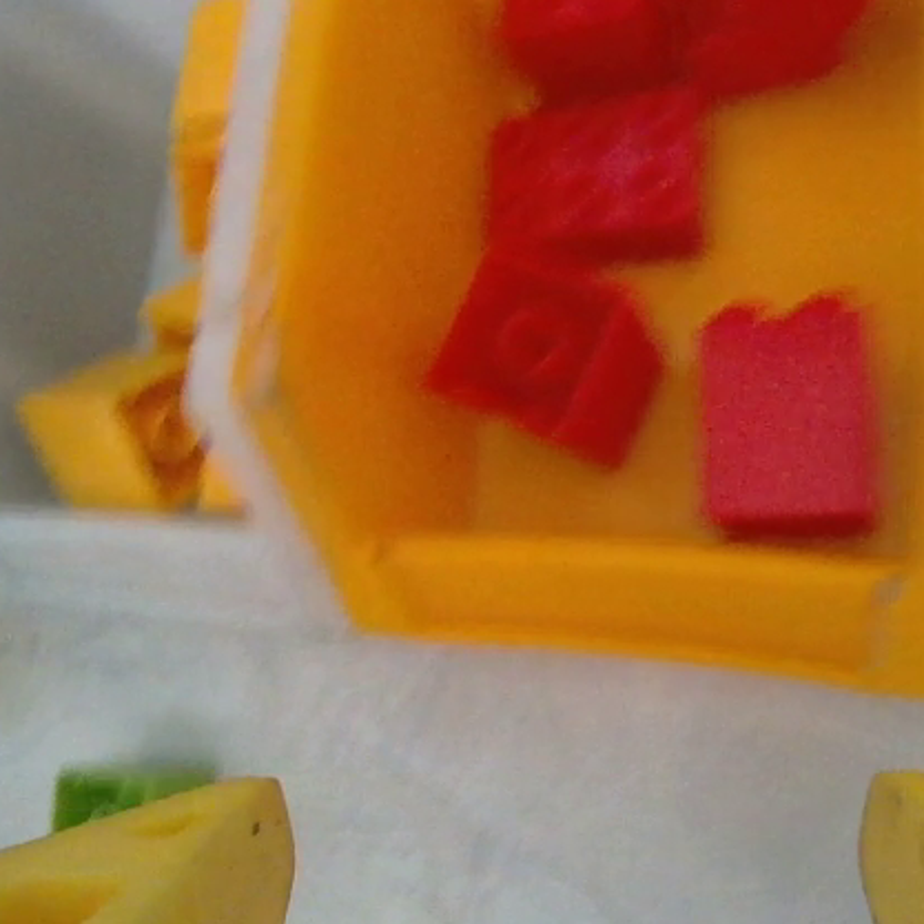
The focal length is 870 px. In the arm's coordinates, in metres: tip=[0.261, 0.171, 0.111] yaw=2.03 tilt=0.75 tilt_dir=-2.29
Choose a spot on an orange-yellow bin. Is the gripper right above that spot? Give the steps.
Orange-yellow bin: pixel (867, 180)
Spot straight below the gripper: (732, 752)
Offset right in the picture ≈ 0.038 m
Offset up in the picture ≈ 0.122 m
Picture right, in the arm's axes = (cos(yaw), sin(yaw)) = (cos(2.03), sin(2.03)) = (-0.443, 0.896)
Picture up, in the arm's axes = (-sin(yaw), cos(yaw)) = (-0.896, -0.443)
Move = offset right · picture right + offset up · picture up = 0.038 · (-0.443, 0.896) + 0.122 · (-0.896, -0.443) = (-0.126, -0.020) m
Goal = tip + move = (0.261, 0.171) + (-0.126, -0.020) = (0.135, 0.151) m
Distance to move = √((-0.126)² + (-0.020)²) = 0.128 m
Lined up (within 0.02 m)? 0.128 ≥ 0.02, so no
